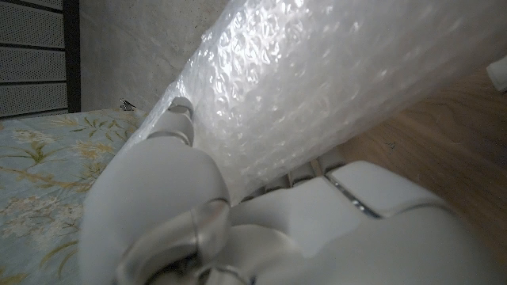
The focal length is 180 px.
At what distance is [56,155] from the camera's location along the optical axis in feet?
1.577

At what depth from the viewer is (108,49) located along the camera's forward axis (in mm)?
1121

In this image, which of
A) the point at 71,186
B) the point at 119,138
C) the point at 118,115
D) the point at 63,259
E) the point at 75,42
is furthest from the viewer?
the point at 75,42

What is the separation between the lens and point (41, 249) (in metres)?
0.319

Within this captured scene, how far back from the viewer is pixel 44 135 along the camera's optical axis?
0.522 m

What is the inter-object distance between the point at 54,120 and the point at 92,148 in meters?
0.183

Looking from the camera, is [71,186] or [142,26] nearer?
[71,186]

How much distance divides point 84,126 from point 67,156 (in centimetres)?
18.1

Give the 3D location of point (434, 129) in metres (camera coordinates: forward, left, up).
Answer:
(0.246, -0.257, 0.023)

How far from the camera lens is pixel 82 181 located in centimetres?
45.4

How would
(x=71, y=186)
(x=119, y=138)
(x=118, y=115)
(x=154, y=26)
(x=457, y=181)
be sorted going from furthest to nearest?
(x=154, y=26)
(x=118, y=115)
(x=119, y=138)
(x=71, y=186)
(x=457, y=181)

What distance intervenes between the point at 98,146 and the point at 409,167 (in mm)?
795

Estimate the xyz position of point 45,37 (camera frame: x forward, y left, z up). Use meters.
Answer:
(1.037, 1.204, 0.592)

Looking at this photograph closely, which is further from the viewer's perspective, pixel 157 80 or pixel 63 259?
pixel 157 80

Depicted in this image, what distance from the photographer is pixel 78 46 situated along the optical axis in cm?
119.4

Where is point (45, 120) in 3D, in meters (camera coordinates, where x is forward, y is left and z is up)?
(0.576, 0.667, 0.080)

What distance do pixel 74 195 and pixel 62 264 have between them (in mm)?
156

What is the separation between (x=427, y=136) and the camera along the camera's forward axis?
25.1 cm

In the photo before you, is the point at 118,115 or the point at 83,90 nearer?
the point at 118,115

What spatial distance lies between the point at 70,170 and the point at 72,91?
1.203m

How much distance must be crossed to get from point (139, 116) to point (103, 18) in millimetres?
707

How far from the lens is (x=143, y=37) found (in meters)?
1.004

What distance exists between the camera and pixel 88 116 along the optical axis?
2.243 feet
